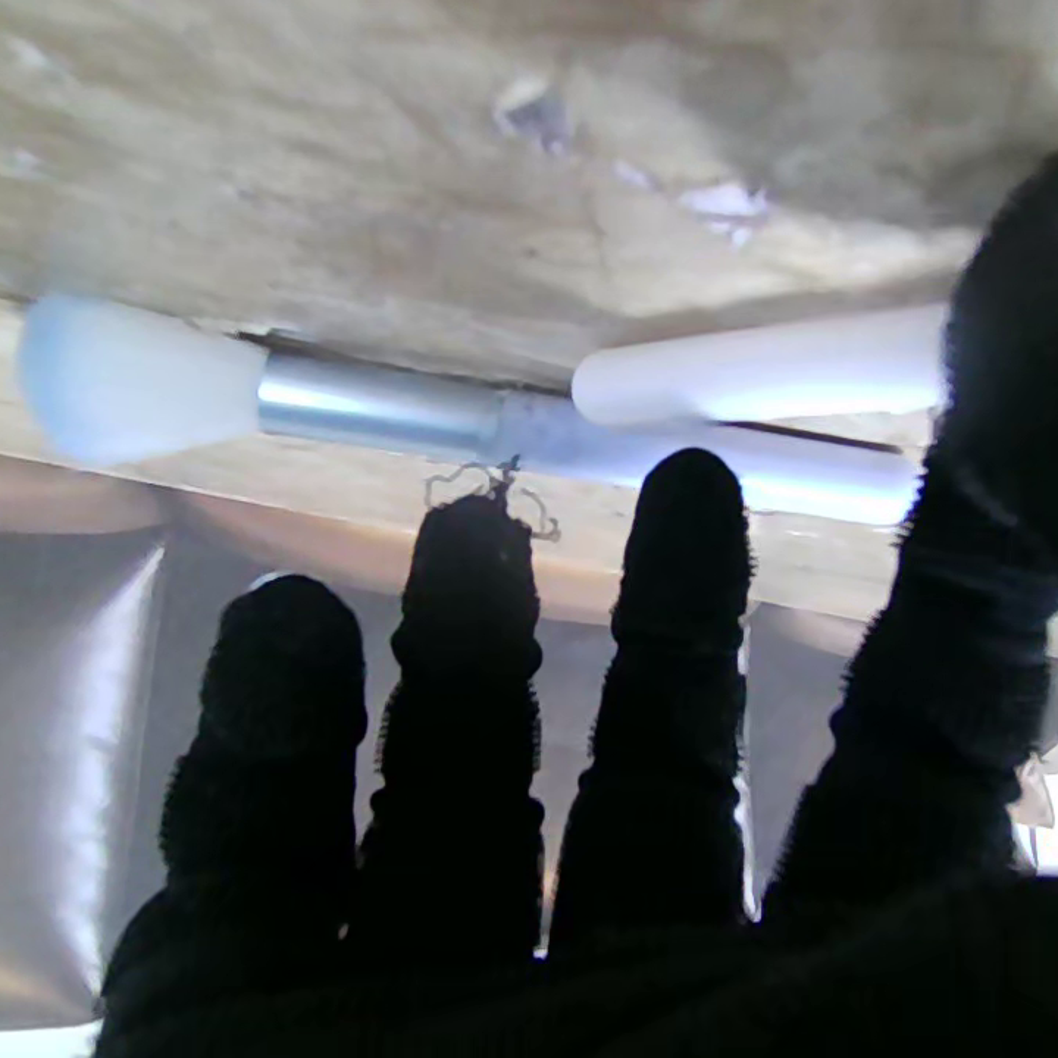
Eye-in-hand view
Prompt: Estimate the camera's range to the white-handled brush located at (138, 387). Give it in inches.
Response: 4.9 inches.

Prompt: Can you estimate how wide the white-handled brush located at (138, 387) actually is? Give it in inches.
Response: 1.0 inches.

